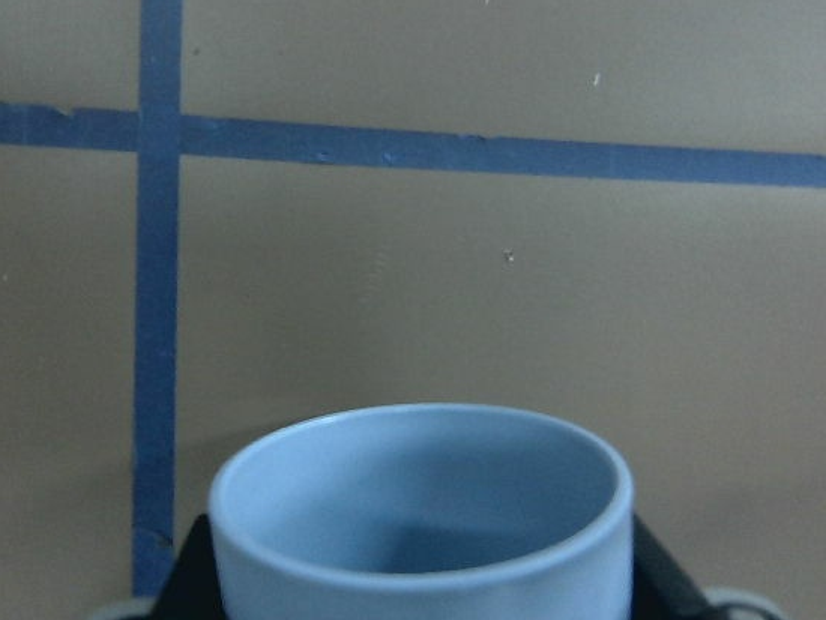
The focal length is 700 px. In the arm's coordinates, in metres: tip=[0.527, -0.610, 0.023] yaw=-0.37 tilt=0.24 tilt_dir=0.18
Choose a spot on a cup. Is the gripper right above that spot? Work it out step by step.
Cup: pixel (403, 523)
Where the gripper would land: (411, 535)
Offset right in the image ≈ 0.001 m
Offset up in the image ≈ -0.001 m
Image right, in the arm's axes = (cos(yaw), sin(yaw)) = (cos(-0.37), sin(-0.37)) = (0.932, -0.362)
Image up, in the arm's axes = (-sin(yaw), cos(yaw)) = (0.362, 0.932)
Move = offset right * image right + offset up * image up = 0.001 * (0.932, -0.362) + (-0.001) * (0.362, 0.932) = (0.001, -0.001) m
Goal = tip + move = (0.527, -0.610) + (0.001, -0.001) = (0.528, -0.611) m
Length of the move = sqrt(0.001^2 + (-0.001)^2) = 0.001 m
Lined up (within 0.02 m)? 0.001 < 0.02, so yes
